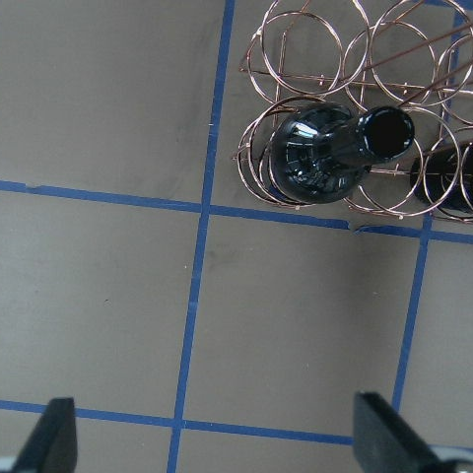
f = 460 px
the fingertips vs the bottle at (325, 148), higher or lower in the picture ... lower
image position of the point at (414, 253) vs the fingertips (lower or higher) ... higher
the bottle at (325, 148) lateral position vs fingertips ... 8.0 centimetres to the right
